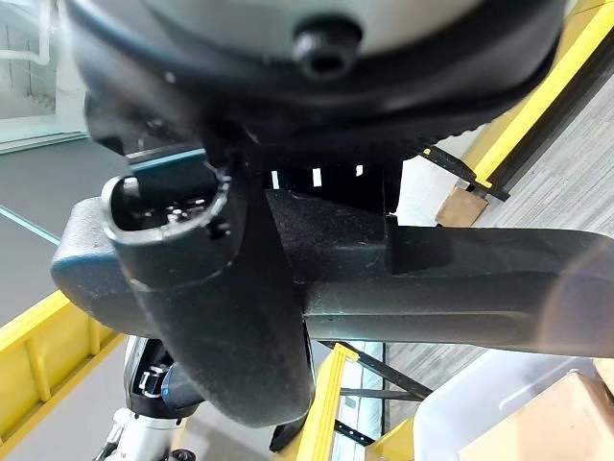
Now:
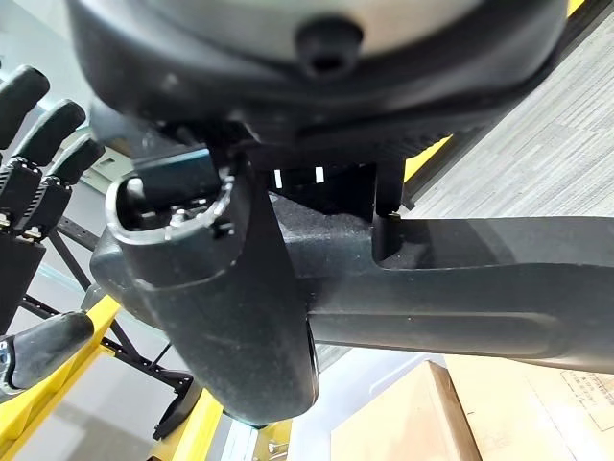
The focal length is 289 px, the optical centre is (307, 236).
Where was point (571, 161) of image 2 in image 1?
out of view
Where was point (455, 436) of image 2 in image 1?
out of view
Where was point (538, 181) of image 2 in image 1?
out of view
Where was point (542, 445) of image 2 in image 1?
out of view
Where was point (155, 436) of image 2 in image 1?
[272, 448]
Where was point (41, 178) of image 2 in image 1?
hidden
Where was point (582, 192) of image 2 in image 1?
out of view
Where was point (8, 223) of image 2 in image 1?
hidden
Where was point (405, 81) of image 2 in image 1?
on the gripper
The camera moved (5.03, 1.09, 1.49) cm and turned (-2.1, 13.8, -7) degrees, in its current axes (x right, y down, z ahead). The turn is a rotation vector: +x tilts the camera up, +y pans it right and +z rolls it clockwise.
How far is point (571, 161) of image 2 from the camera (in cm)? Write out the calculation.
In image 1: out of view, so can't triangulate
Depth by eye ≈ 90.7 cm
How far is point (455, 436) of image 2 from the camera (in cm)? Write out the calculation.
In image 1: out of view, so can't triangulate
Depth by eye ≈ 39.0 cm
